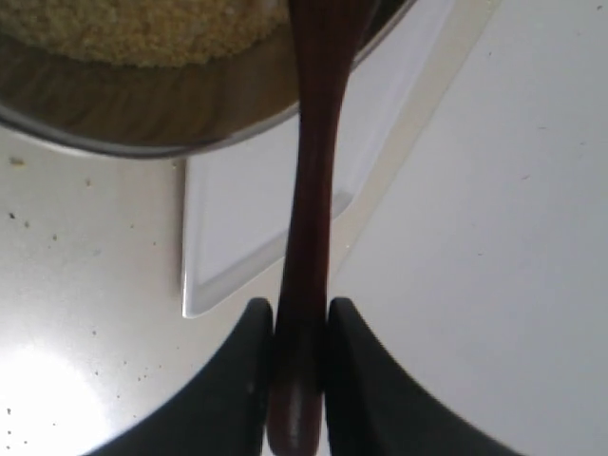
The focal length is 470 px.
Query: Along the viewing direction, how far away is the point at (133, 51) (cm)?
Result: 10.1 centimetres
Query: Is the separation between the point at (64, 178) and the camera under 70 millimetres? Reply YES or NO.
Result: NO
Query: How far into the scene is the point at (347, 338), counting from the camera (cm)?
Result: 9.4 centimetres
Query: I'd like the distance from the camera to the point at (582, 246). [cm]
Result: 41.5 centimetres
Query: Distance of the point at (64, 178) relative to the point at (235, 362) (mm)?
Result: 123 millimetres
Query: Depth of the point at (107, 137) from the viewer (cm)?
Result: 8.6 centimetres
